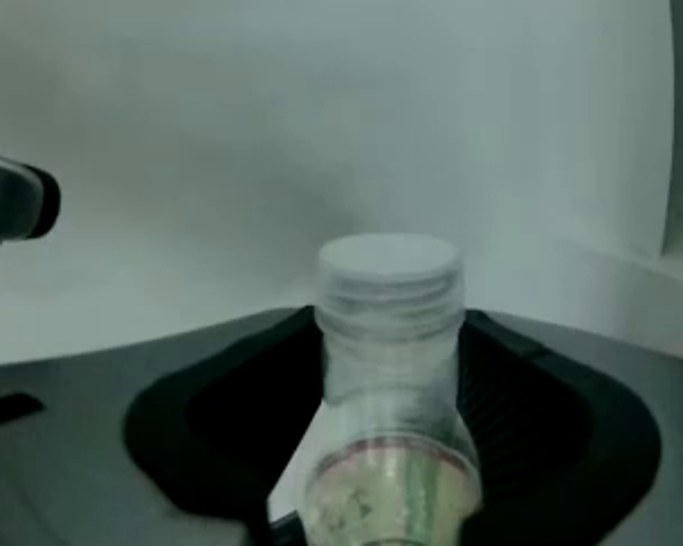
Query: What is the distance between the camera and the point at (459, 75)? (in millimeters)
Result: 260 millimeters.
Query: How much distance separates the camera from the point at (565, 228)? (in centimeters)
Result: 36.5 centimeters.
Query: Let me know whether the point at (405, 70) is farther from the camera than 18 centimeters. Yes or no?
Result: Yes.
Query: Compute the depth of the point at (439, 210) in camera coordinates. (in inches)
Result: 12.4 inches.
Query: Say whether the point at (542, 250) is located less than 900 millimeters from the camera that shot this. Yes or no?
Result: Yes.
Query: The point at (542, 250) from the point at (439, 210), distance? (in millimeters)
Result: 181 millimeters.
